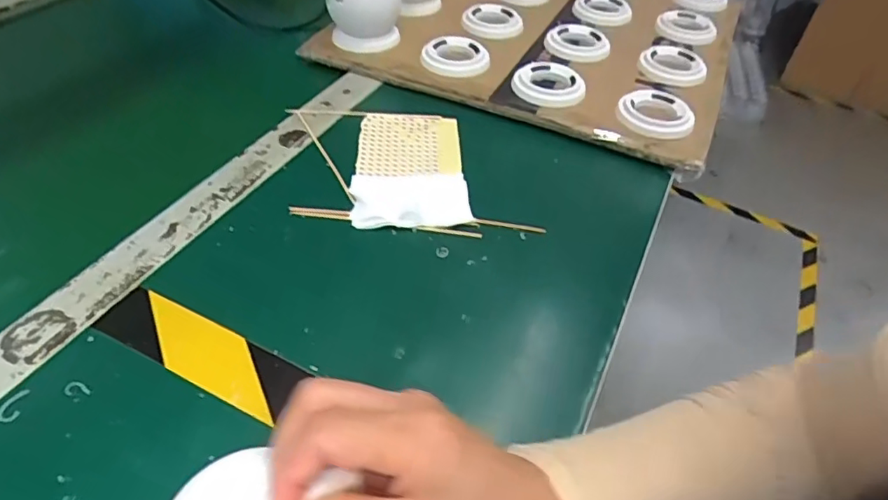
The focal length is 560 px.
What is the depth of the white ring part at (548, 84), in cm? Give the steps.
Edges: (510, 82), (585, 87)
Physical size ~ 7.5 cm
Size in pixels = sqrt((585 - 510)**2 + (87 - 82)**2) = 75 px
Distance from the camera = focal length * physical size / size in pixels = 560 * 7.5 / 75 = 56.0 cm
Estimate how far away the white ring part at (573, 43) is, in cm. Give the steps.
Edges: (544, 40), (610, 47)
Physical size ~ 7.6 cm
Size in pixels = sqrt((610 - 544)**2 + (47 - 40)**2) = 66 px
Distance from the camera = focal length * physical size / size in pixels = 560 * 7.6 / 66 = 64.5 cm
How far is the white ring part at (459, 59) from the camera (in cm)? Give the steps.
Edges: (420, 55), (490, 60)
Physical size ~ 7.4 cm
Size in pixels = sqrt((490 - 420)**2 + (60 - 55)**2) = 70 px
Distance from the camera = focal length * physical size / size in pixels = 560 * 7.4 / 70 = 59.2 cm
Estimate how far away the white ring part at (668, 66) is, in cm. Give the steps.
Edges: (638, 59), (706, 73)
Physical size ~ 7.6 cm
Size in pixels = sqrt((706 - 638)**2 + (73 - 59)**2) = 69 px
Distance from the camera = focal length * physical size / size in pixels = 560 * 7.6 / 69 = 61.7 cm
